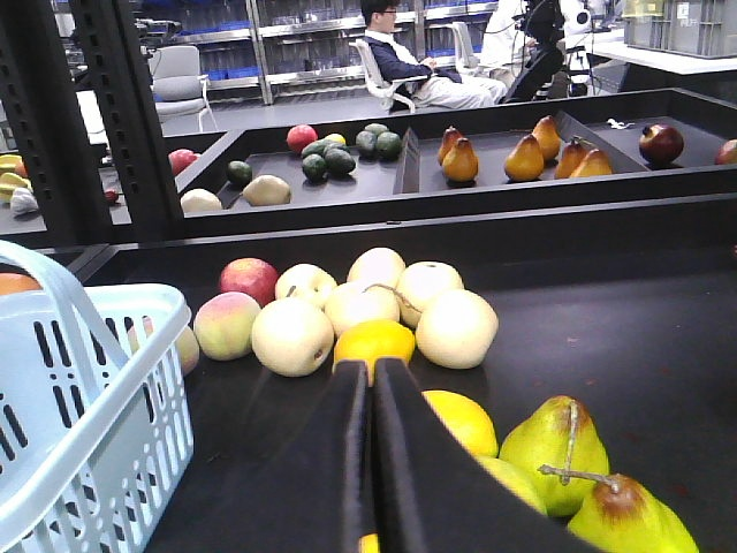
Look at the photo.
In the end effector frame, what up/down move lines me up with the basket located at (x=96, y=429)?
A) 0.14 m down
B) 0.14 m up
A) 0.14 m down
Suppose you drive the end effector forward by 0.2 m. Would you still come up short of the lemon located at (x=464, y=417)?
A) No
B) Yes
B) Yes
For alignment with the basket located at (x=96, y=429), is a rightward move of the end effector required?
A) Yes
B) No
B) No
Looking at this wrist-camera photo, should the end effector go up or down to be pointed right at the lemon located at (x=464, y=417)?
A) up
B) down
B) down
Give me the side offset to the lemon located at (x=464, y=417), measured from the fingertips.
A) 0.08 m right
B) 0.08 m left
A) 0.08 m right
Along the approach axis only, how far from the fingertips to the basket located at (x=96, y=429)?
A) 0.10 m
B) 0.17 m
B) 0.17 m
